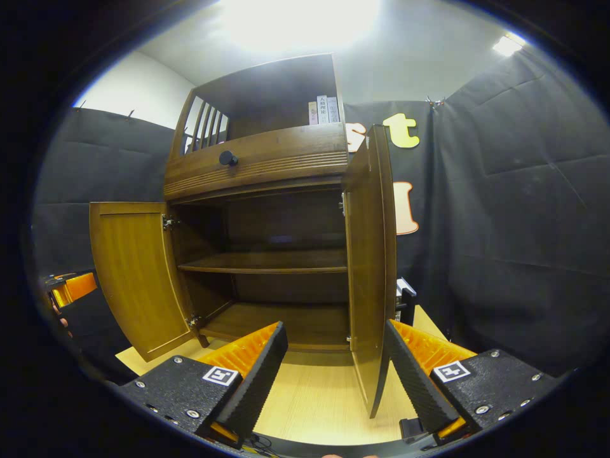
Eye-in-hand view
range to the spot at x=178, y=134 (m)	0.547
closer to camera (the spot at x=356, y=119 vs the spot at x=438, y=179)	spot at x=438, y=179
the spot at x=429, y=251 distance from viewpoint (m)	0.881
point-to-point distance the spot at x=438, y=179–the spot at x=178, y=134 (m)	1.211
lens-to-spot at x=438, y=147 distance (m)	0.877
camera range to the spot at x=428, y=176 (m)	0.901
Distance (the spot at x=429, y=251, the spot at x=343, y=383) (m)	0.810
